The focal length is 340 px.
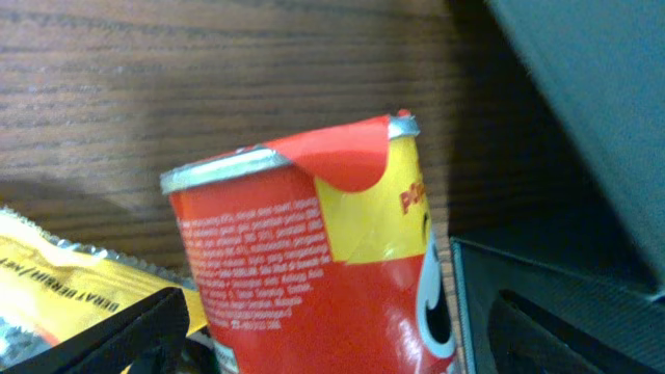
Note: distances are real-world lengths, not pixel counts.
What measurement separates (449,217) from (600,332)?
0.068 metres

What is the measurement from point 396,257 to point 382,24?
0.105 meters

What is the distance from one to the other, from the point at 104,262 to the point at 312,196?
79mm

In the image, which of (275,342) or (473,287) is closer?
(275,342)

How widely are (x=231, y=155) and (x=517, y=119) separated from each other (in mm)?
137

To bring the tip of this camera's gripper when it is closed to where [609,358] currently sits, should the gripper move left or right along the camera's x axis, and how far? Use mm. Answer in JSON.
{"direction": "right", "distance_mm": 49}

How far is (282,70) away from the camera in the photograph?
129 mm

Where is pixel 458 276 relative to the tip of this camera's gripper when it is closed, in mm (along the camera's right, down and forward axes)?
(55, 5, 50)

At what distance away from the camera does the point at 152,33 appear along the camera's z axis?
0.119 m

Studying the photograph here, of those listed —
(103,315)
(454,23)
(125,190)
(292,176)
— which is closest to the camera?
(292,176)

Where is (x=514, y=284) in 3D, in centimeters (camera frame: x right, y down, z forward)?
(6.1, 3.3, 11.4)

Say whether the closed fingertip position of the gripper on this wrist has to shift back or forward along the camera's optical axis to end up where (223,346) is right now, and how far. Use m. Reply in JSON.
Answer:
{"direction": "back", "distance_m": 0.019}

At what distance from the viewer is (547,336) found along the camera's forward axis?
69 millimetres

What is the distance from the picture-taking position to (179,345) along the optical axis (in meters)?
0.093

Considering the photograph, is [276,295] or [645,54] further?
[645,54]

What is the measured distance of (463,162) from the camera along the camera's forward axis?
14.7 centimetres

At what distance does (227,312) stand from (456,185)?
0.110m

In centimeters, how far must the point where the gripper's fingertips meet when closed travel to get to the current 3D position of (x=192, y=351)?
5.9

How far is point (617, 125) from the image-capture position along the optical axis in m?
0.082

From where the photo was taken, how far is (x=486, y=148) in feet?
0.488

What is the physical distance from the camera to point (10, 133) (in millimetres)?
112

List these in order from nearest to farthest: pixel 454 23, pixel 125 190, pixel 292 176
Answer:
pixel 292 176, pixel 125 190, pixel 454 23

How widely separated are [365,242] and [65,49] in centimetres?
12.3

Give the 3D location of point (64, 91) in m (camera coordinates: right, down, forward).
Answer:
(-0.093, -0.033, 0.114)

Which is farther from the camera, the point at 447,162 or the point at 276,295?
the point at 447,162

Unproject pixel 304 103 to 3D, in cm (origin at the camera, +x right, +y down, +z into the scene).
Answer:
(-1.2, -3.3, 13.2)

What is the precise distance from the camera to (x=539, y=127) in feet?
0.506
